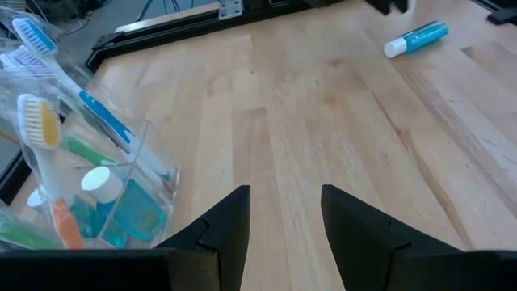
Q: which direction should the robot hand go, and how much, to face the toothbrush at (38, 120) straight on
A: left 13.5 cm, up 2.0 cm
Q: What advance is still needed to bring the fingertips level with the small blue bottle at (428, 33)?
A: around 30.2 cm
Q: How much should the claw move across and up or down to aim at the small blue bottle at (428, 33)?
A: right 22.5 cm, up 8.3 cm
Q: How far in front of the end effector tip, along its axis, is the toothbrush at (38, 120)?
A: around 4.5 cm
